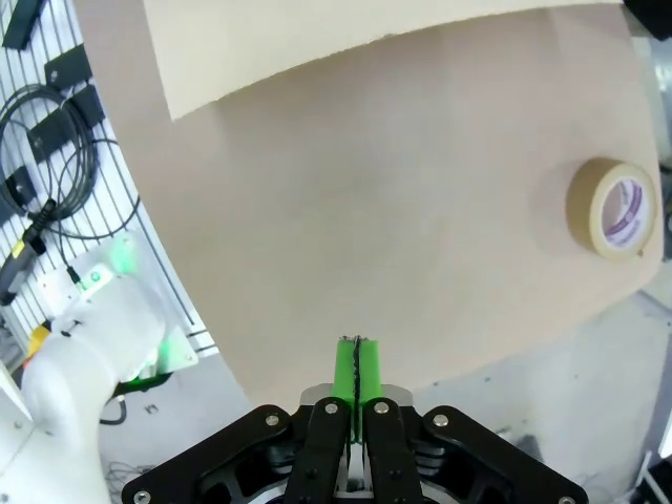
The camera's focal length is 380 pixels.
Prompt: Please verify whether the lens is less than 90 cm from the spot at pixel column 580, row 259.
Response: yes

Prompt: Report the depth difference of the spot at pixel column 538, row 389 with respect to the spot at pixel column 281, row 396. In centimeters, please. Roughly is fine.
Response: 113

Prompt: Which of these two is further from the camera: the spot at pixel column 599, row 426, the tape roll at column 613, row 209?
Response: spot at pixel column 599, row 426

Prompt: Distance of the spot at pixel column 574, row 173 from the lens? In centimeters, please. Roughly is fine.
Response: 36

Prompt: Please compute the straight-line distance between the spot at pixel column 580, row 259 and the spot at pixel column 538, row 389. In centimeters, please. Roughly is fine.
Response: 149

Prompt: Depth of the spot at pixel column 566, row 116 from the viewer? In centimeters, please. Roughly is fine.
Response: 34

